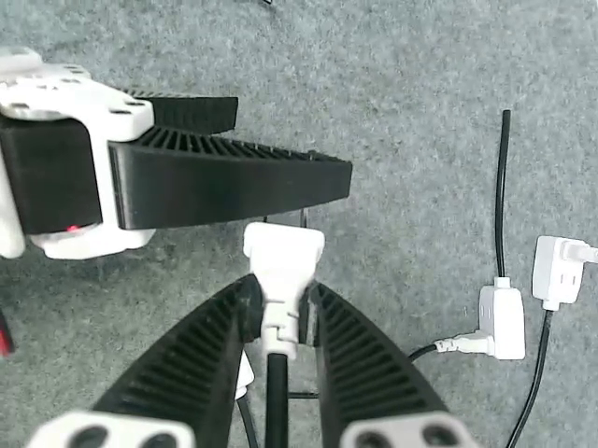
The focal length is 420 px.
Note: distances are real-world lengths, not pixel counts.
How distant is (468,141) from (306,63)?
13.3 centimetres

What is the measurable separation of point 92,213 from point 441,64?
27.2 centimetres

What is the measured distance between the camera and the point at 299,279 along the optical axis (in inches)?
5.24

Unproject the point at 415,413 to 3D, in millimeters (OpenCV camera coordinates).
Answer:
(21, 36, 81)

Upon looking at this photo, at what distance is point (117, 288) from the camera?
249 mm

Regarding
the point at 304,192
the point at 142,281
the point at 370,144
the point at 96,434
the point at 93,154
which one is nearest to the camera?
the point at 96,434

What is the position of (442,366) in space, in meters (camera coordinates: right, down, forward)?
(0.099, 0.104, 0.309)

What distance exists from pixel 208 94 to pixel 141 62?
42 millimetres

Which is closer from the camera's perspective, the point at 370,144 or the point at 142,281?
the point at 142,281

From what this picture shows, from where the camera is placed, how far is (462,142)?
313 mm

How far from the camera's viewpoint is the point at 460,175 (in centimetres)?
31.2

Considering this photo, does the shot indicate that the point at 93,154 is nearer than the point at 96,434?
No

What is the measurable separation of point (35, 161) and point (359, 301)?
0.223m

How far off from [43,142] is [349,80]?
0.727 ft

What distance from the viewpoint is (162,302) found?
0.255 metres

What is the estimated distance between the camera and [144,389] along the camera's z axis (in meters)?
0.084

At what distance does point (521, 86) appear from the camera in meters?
0.326

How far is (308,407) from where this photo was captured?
28.1 centimetres

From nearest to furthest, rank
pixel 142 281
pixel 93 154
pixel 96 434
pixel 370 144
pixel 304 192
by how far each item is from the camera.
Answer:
pixel 96 434, pixel 93 154, pixel 304 192, pixel 142 281, pixel 370 144

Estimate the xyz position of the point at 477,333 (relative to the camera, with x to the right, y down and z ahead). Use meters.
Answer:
(0.125, 0.080, 0.311)

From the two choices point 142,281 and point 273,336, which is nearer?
point 273,336

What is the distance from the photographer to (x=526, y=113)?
0.327 meters

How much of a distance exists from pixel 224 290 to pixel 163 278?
0.148m
